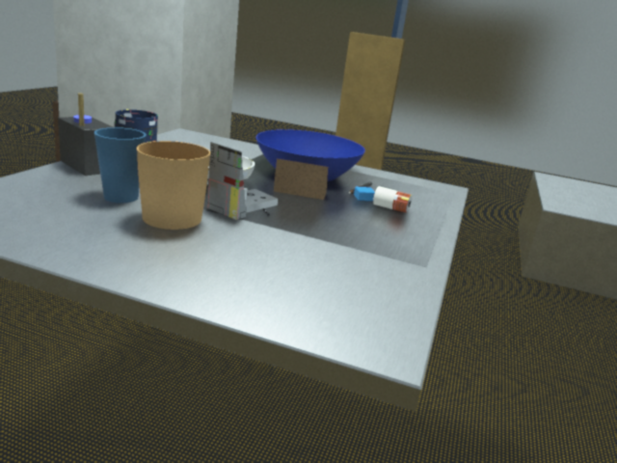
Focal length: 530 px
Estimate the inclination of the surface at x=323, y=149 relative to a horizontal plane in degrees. 51
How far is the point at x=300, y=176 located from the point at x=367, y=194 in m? 0.129
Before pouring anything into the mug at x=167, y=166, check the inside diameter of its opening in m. 0.097
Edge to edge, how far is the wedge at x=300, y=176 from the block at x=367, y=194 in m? 0.053
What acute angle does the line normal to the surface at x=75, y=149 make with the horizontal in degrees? 0
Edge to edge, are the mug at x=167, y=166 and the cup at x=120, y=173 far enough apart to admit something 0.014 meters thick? Yes
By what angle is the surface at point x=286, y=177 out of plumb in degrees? 0
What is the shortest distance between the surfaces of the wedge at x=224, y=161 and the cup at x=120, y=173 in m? 0.099
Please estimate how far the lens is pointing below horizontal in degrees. 22
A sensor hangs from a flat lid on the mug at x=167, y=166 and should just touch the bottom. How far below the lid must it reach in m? 0.096
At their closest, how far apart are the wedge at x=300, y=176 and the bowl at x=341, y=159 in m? 0.035
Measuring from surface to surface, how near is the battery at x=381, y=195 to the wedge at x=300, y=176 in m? 0.088
